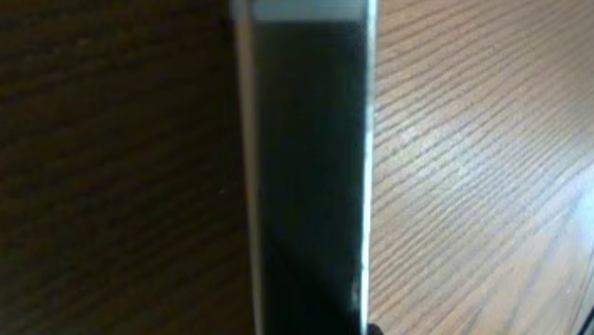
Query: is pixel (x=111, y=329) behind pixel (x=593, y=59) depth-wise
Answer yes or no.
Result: no
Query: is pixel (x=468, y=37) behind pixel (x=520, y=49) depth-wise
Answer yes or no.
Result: no
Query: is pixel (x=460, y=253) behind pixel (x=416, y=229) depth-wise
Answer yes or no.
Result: yes
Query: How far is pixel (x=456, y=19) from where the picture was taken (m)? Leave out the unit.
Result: 0.160
